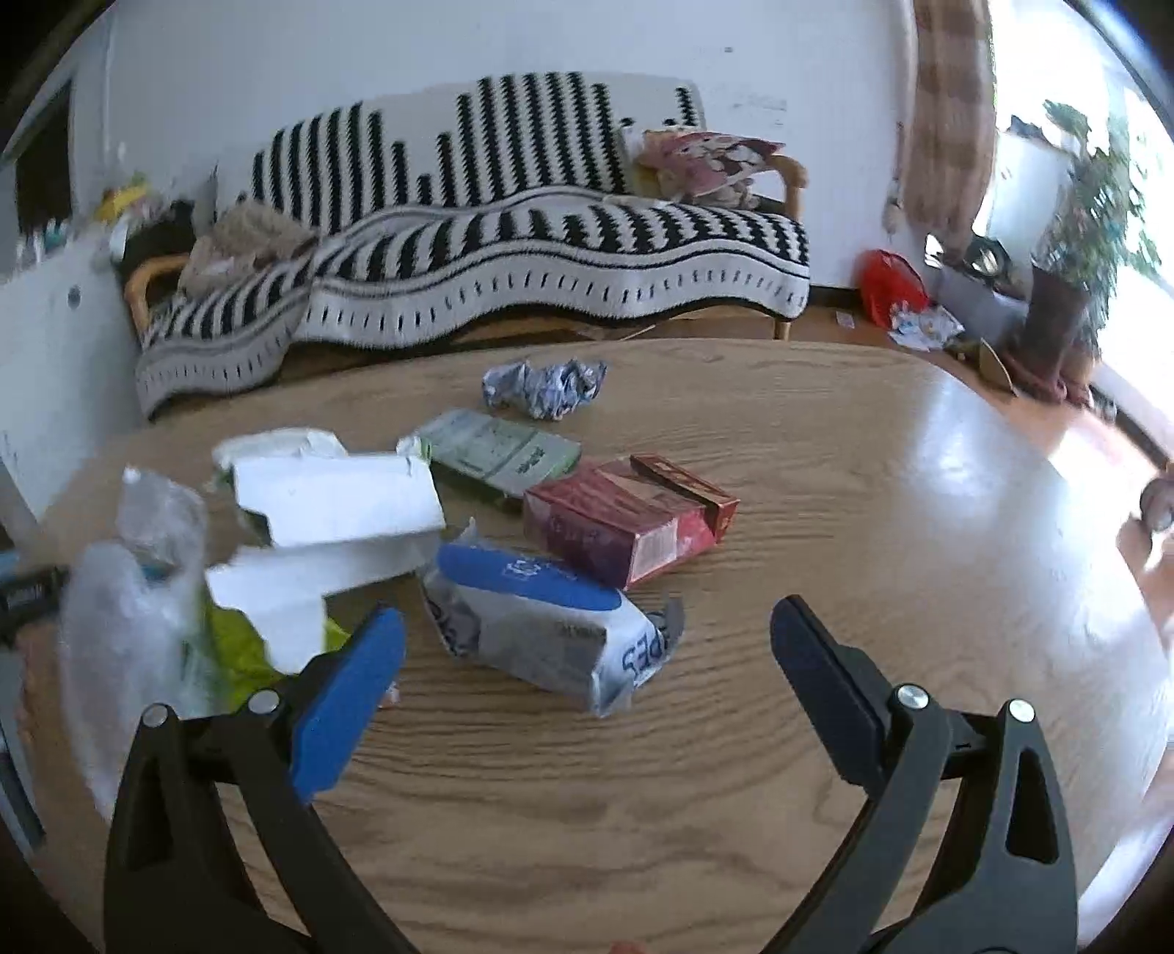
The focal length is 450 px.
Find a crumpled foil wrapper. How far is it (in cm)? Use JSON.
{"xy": [544, 386], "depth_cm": 28.6}
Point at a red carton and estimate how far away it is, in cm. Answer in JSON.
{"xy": [623, 522], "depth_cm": 17.0}
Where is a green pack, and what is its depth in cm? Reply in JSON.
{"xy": [500, 452], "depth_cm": 26.0}
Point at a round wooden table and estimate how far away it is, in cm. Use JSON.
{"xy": [806, 456], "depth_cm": 27.3}
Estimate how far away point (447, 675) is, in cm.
17.0
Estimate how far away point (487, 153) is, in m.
1.011
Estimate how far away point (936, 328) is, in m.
1.606
